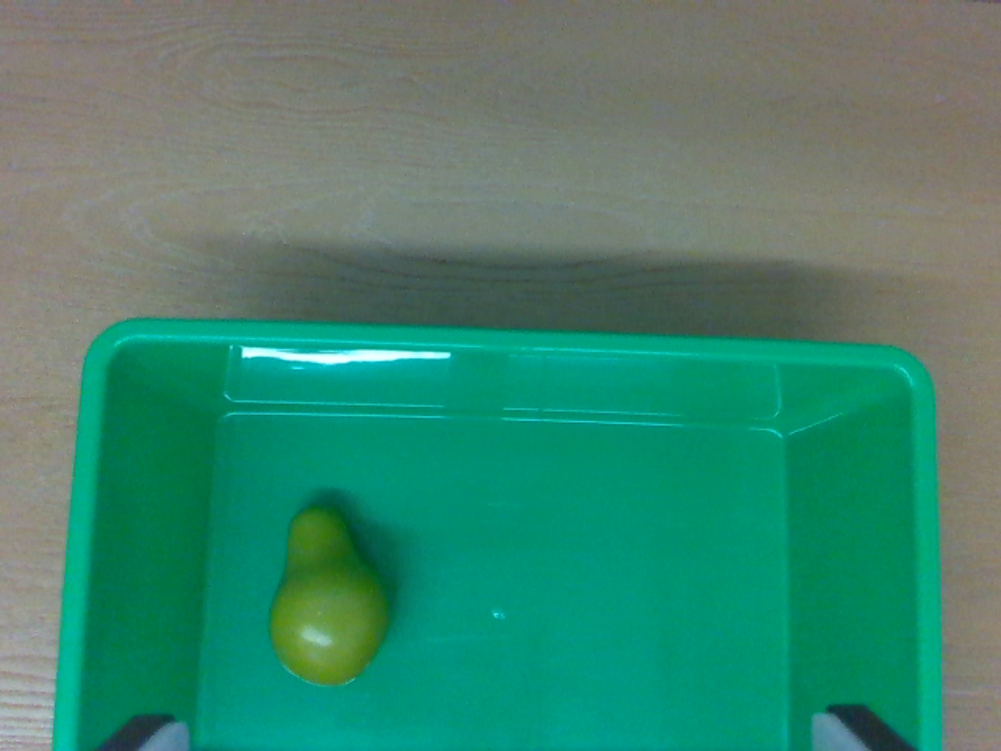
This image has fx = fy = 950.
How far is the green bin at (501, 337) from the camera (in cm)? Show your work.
Actual span ≈ 39.9 cm
Edges: (69, 535), (937, 535)
Span in the image = 937 − 69 = 868 px
Distance = focal length × actual span / span in the image = 950 × 39.9 / 868 = 43.7 cm
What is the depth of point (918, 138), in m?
0.609
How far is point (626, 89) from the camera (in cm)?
60.3
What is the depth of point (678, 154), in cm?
60.0
